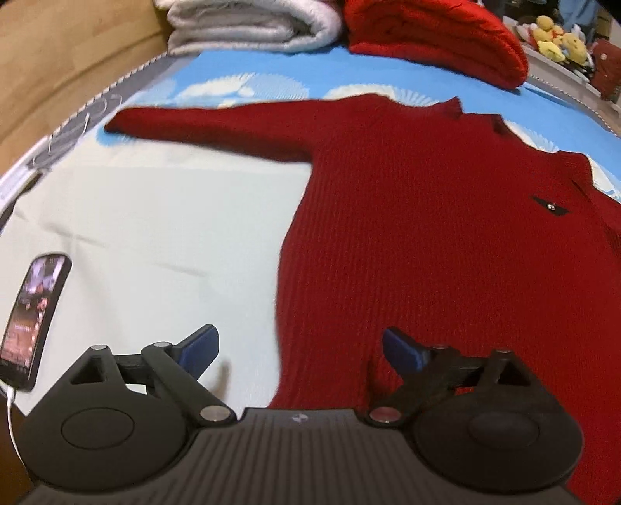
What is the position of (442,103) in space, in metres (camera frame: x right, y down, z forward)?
(0.233, -0.262, 0.399)

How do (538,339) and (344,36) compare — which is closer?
(538,339)

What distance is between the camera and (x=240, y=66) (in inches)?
23.65

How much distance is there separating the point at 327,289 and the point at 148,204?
0.775 ft

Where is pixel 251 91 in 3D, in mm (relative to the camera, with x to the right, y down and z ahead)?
(-102, -329, 495)

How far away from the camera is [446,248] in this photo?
255 mm

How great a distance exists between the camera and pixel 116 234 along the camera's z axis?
0.920ft

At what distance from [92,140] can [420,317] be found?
0.62 meters

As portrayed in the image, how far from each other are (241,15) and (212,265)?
0.81 meters

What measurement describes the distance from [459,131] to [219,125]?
358 mm

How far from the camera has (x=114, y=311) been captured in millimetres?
225

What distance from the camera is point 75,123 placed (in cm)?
48.8

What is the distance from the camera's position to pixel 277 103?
41.3cm

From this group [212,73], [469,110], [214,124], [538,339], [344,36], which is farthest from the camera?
[344,36]

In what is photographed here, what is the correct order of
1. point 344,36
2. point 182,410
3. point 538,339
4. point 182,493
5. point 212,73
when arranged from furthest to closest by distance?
point 344,36 → point 212,73 → point 538,339 → point 182,410 → point 182,493

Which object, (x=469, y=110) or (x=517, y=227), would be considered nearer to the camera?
(x=517, y=227)

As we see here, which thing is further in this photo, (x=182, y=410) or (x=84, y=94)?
(x=84, y=94)

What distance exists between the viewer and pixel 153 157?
1.199 feet

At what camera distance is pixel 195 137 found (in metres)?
0.37

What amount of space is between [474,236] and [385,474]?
0.28m

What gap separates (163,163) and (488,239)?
415mm

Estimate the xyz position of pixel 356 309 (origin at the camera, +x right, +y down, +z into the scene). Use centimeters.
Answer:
(4.0, 3.8, 21.7)

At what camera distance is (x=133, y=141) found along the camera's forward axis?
1.314 feet
